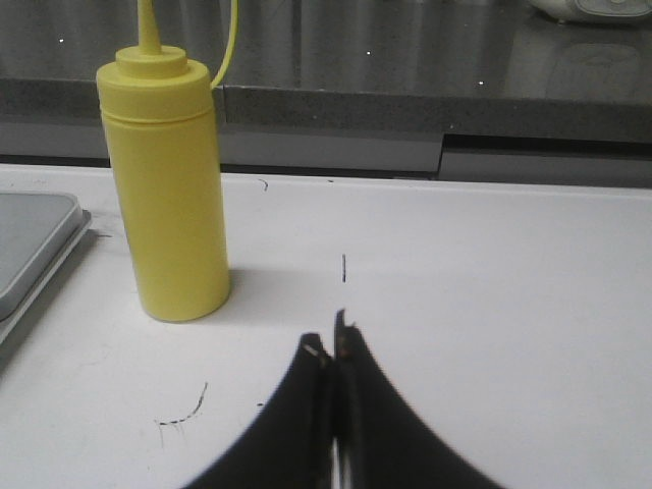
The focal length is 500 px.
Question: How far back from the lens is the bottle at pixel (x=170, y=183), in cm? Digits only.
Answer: 29

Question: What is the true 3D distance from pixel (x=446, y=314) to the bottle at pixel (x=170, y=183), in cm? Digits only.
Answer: 21

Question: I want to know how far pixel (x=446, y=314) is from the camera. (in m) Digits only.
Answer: 0.36

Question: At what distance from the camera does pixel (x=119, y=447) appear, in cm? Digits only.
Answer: 26

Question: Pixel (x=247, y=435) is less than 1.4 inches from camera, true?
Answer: no

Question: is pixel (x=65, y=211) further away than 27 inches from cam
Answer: no

